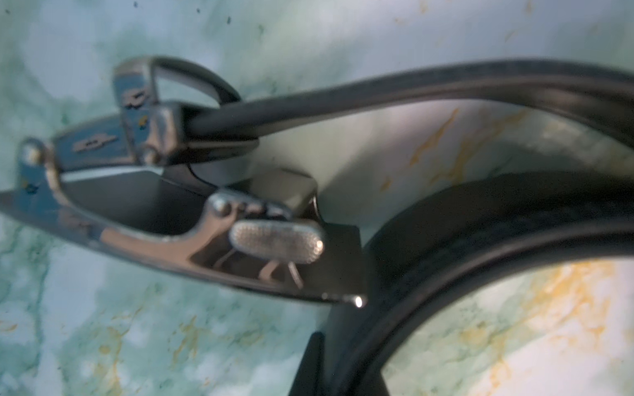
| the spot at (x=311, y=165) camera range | 8.0 cm |
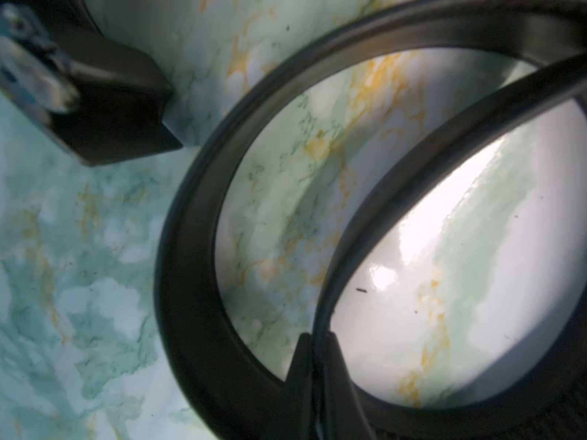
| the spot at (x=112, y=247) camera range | 11.7 cm |
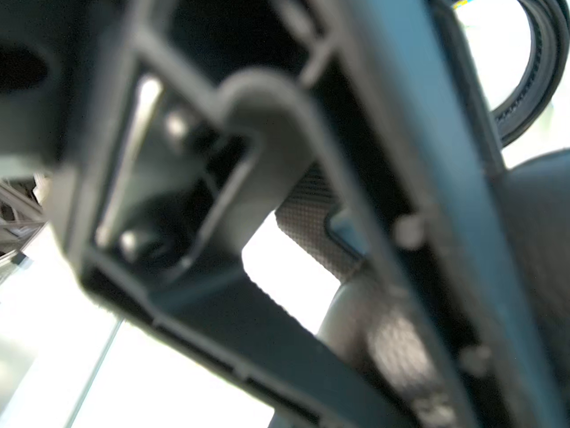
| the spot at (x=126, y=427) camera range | 30.7 cm |
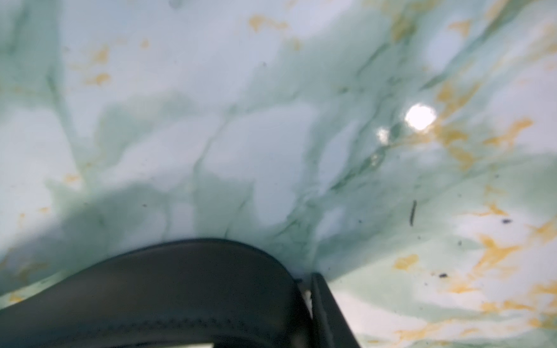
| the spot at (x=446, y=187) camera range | 7.0 cm |
